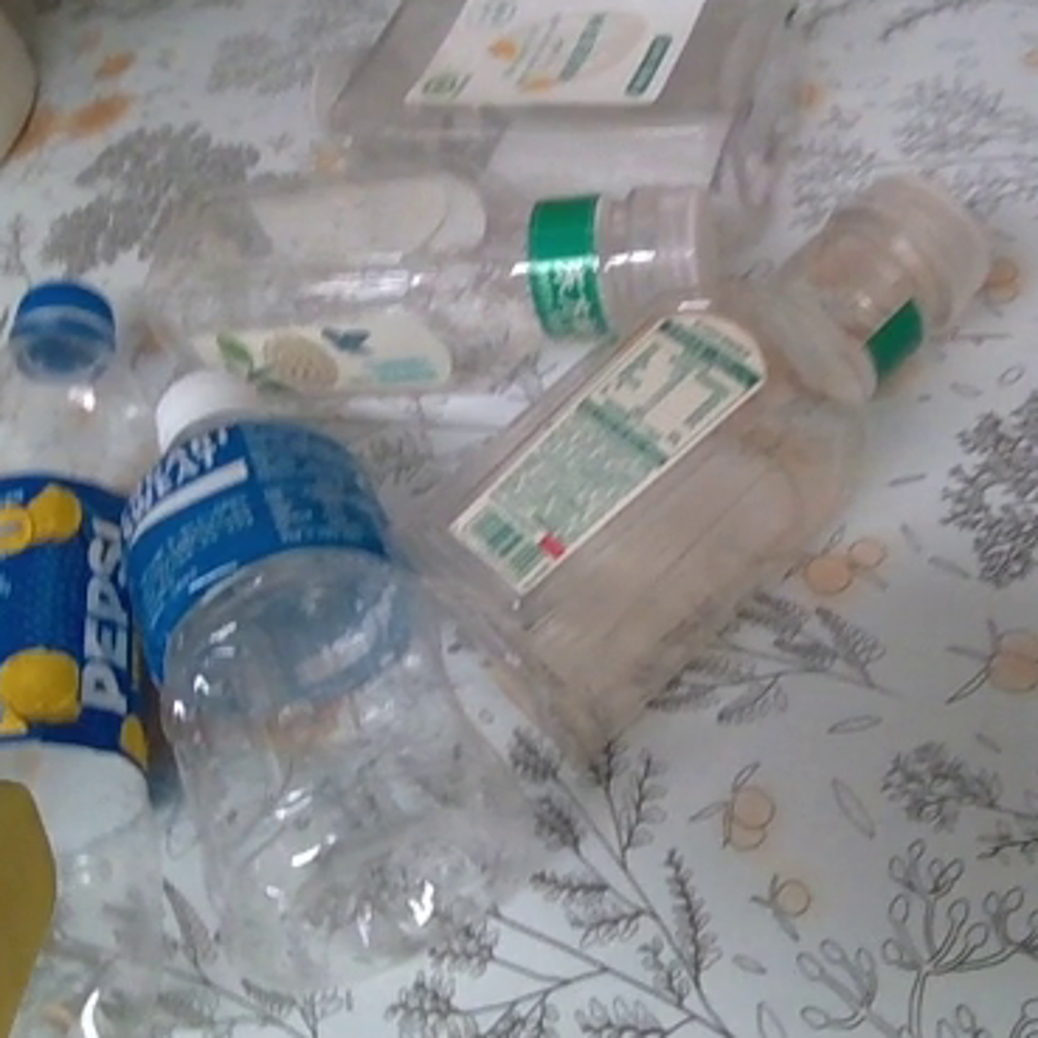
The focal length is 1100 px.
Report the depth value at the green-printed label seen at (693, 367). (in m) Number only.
0.244

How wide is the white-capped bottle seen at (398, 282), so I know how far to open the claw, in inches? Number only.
2.5

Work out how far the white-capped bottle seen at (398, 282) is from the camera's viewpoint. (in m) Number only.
0.302

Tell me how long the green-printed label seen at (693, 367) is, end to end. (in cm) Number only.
7.7

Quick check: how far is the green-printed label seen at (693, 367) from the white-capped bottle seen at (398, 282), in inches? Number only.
3.9

